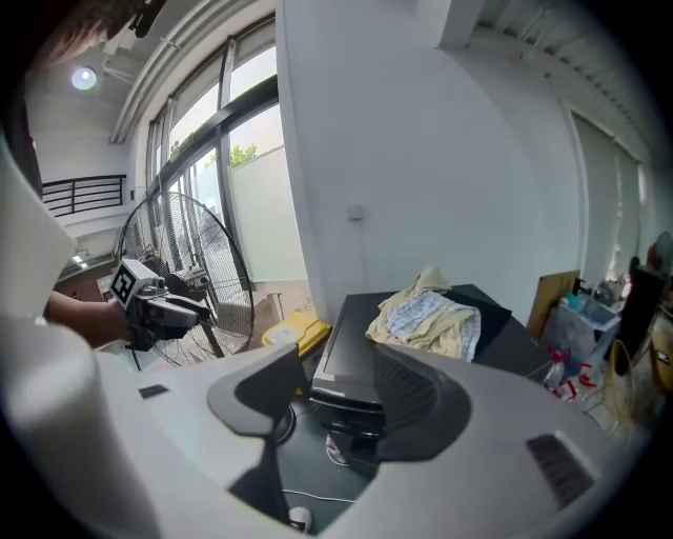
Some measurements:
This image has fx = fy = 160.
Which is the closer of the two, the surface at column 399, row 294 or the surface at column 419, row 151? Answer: The surface at column 399, row 294
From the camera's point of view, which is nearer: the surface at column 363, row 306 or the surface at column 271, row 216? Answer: The surface at column 363, row 306
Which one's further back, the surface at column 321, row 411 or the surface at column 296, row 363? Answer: The surface at column 321, row 411
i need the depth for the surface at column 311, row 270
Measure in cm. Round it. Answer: 94 centimeters
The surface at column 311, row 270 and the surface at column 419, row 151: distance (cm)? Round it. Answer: 88 centimeters
